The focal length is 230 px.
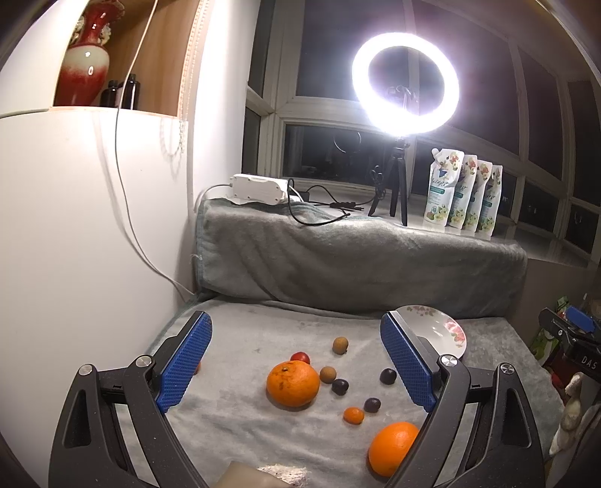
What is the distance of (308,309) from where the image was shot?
490 millimetres

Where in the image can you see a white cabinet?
[74,225]

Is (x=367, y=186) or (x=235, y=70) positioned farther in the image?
(x=367, y=186)

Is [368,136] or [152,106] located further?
[368,136]

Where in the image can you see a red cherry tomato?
(300, 357)

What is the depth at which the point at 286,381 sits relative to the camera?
268 millimetres

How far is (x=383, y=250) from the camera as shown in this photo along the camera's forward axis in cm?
42.0

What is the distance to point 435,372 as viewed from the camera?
64 mm

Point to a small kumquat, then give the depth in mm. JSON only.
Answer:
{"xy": [353, 416], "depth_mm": 242}

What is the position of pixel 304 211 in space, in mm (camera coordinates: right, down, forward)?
(17, -72, 440)

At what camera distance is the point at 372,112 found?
0.440 metres

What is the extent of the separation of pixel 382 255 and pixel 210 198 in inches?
15.28

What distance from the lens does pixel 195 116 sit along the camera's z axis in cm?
38.7

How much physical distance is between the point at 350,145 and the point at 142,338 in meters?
1.194

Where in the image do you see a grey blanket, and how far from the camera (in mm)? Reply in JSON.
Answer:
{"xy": [240, 420], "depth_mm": 236}

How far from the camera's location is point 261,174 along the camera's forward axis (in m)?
1.111

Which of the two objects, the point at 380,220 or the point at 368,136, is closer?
the point at 380,220

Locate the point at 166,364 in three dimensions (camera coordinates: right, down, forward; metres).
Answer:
(-0.050, 0.044, 0.070)

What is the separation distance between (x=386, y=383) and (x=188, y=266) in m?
0.463

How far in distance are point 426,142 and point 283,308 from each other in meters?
1.119

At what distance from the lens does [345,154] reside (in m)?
1.131
